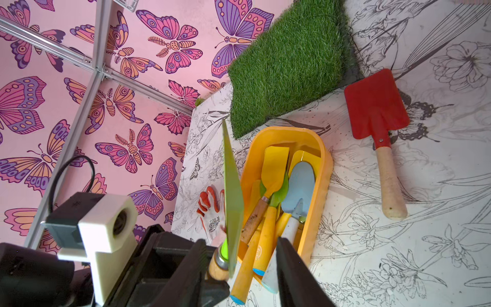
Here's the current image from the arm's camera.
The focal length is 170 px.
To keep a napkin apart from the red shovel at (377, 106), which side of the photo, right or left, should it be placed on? Left.
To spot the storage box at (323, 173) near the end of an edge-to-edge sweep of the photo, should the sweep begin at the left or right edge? Left.
